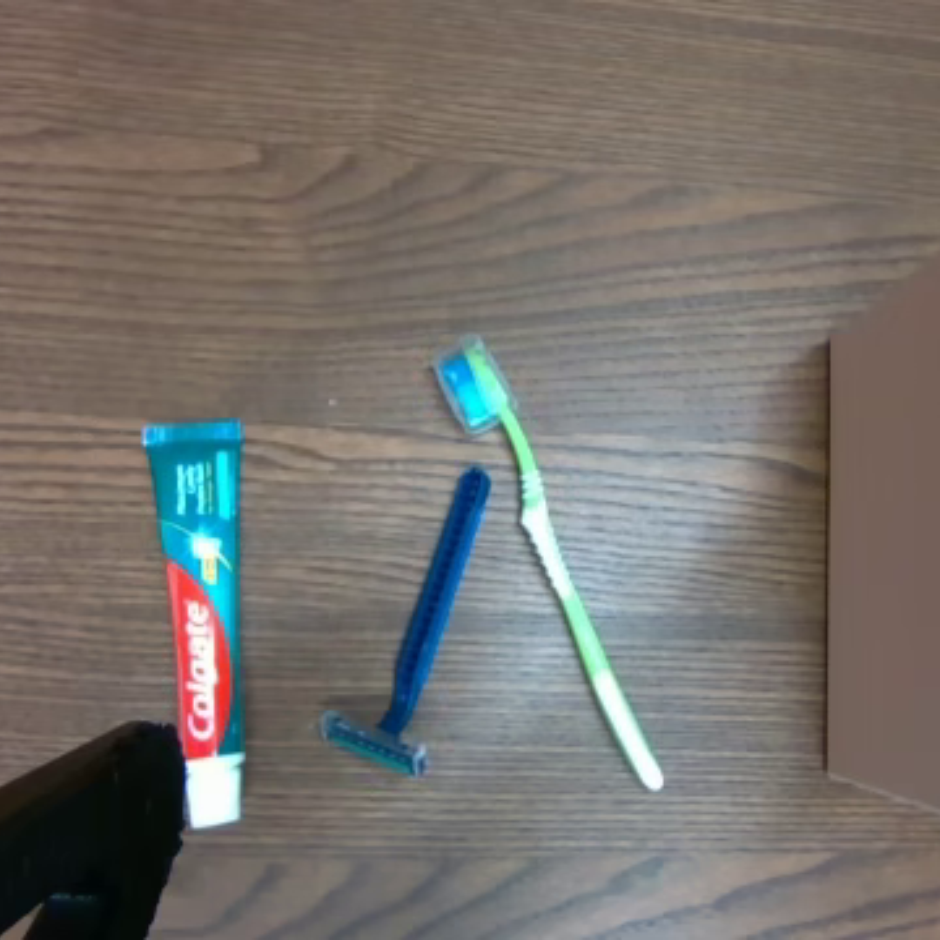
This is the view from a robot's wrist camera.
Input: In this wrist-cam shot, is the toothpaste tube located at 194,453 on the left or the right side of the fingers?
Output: left
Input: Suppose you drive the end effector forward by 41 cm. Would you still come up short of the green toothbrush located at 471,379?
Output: no
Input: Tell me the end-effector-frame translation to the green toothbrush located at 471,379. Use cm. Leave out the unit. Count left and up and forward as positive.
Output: (+4.4, -4.3, +24.7)
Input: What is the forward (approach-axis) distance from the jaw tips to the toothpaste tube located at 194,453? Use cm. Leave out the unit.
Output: 21.7
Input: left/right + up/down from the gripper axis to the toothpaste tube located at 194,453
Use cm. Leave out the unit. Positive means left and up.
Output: (+14.5, -6.1)
